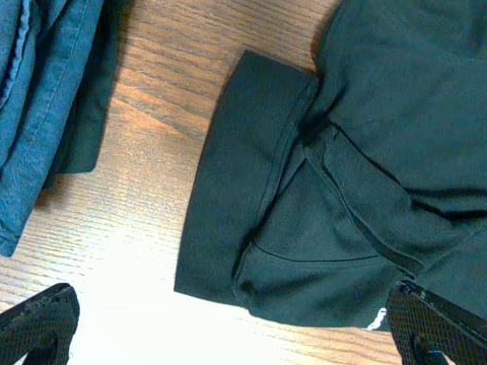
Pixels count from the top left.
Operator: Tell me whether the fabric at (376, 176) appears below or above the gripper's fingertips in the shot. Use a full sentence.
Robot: The fabric at (376, 176) appears above the gripper's fingertips in the shot.
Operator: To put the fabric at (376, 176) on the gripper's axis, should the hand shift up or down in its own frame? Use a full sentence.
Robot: For pointing at the fabric at (376, 176), the required vertical shift in the gripper frame is down.
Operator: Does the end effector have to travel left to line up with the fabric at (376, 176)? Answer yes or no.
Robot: No.
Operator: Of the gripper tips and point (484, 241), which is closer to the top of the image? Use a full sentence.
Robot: Point (484, 241) is closer to the top edge than the gripper tips.
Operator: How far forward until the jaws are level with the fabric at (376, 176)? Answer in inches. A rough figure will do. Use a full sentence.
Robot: The approach-axis offset between the TCP and the fabric at (376, 176) is 8 inches.
